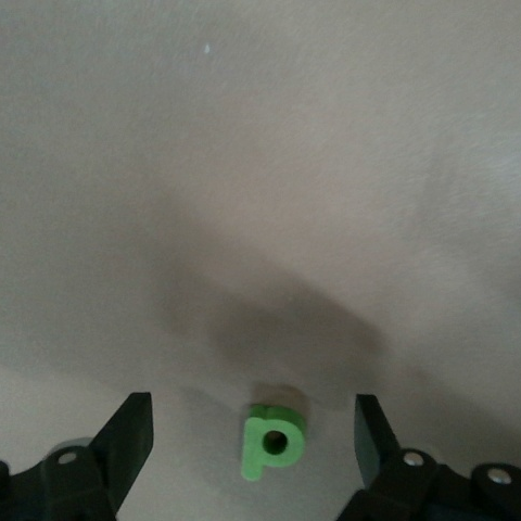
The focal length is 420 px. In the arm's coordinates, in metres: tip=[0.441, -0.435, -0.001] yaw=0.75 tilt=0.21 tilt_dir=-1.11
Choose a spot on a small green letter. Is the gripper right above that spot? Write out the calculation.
Small green letter: at (274, 429)
Going straight down, the gripper lands at: (252, 424)
Gap right in the picture ≈ 0.009 m
Gap up in the picture ≈ 0.001 m
Picture right, in the arm's axes = (cos(yaw), sin(yaw)) = (cos(0.75), sin(0.75)) = (0.732, 0.682)
Picture up, in the arm's axes = (-sin(yaw), cos(yaw)) = (-0.682, 0.732)
Move = gap right × picture right + gap up × picture up = 0.009 × (0.732, 0.682) + 0.001 × (-0.682, 0.732) = (0.006, 0.007) m
Goal = tip + move = (0.441, -0.435) + (0.006, 0.007) = (0.447, -0.428) m
Length of the move = √(0.006² + 0.007²) = 0.009 m
Lined up (within 0.02 m)? 0.009 < 0.02, so yes
